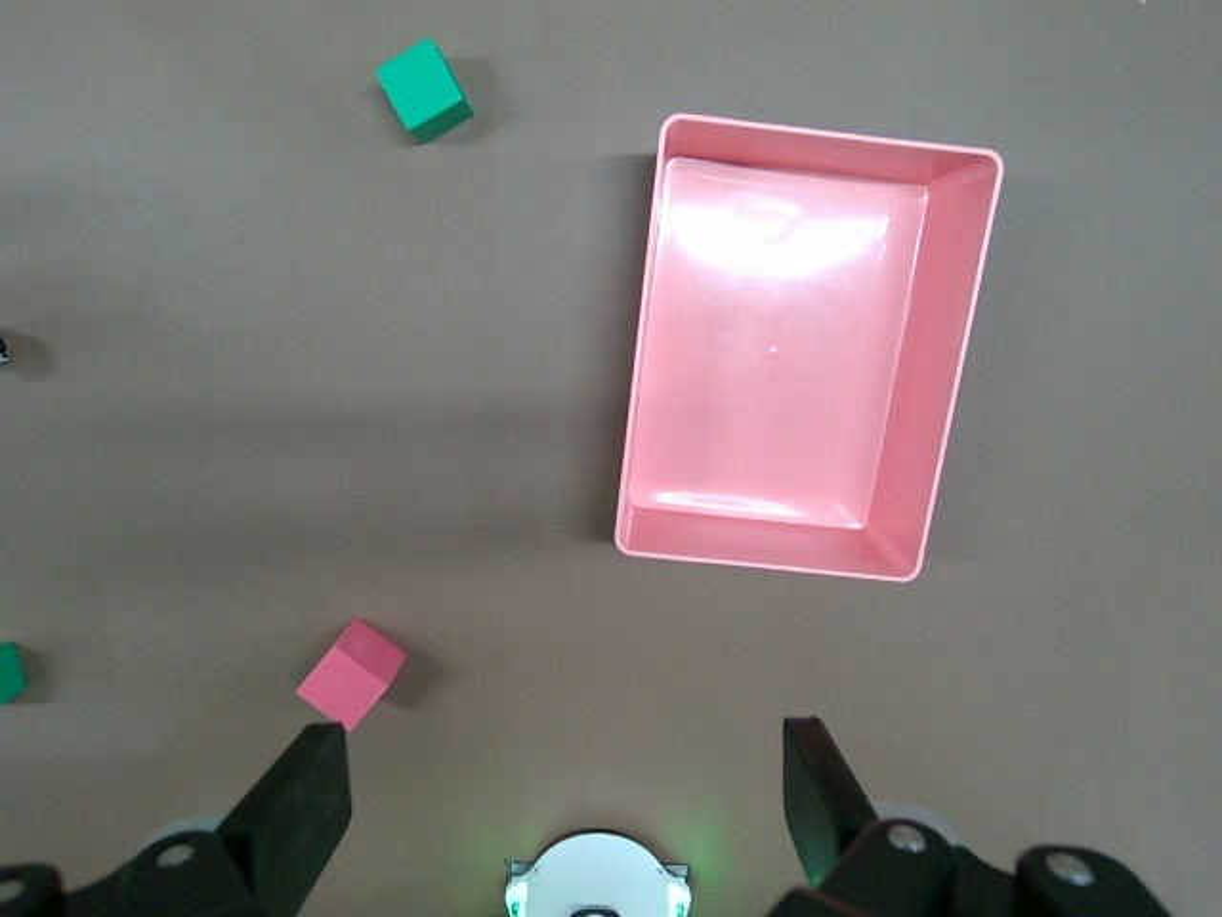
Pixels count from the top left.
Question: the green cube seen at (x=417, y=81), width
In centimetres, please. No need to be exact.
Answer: I'd estimate 5 cm.

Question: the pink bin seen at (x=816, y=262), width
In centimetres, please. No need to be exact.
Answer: I'd estimate 26 cm.

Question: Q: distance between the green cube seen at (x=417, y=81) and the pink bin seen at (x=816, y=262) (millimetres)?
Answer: Estimated: 348 mm.

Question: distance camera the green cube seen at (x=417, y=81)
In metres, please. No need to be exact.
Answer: The depth is 0.55 m.

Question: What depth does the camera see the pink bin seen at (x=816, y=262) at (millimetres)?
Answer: The depth is 625 mm.

